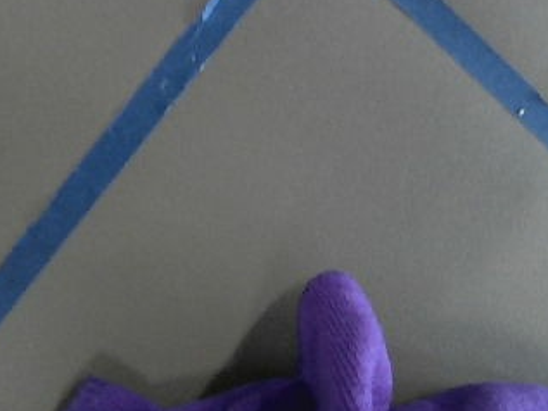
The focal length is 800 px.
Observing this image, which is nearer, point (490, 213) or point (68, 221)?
point (68, 221)

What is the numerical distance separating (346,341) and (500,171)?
0.074 meters

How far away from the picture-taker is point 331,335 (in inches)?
8.47

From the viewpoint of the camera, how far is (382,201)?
235 mm

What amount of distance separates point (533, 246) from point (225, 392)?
10.5 cm

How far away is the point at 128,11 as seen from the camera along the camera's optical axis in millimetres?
207

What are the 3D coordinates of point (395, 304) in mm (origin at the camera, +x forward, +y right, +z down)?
(241, 36, 30)

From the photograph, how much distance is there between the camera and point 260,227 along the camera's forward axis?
22.6 centimetres

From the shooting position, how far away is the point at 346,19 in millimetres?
223

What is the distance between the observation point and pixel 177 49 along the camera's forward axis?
212 millimetres

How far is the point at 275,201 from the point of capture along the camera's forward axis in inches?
8.90

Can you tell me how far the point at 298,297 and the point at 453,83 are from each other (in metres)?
0.077

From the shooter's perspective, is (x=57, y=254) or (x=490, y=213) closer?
(x=57, y=254)

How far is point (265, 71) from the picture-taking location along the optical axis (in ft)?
0.720

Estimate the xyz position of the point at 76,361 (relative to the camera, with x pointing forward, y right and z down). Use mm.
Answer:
(218, -54, 43)

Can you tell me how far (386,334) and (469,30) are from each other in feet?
0.304

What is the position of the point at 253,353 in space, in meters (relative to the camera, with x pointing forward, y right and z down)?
(0.231, -0.006, 0.042)

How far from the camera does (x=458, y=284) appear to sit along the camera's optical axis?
0.807 ft

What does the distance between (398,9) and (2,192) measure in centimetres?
12.0

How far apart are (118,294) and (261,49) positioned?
3.07 inches

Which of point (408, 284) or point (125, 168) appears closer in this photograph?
point (125, 168)
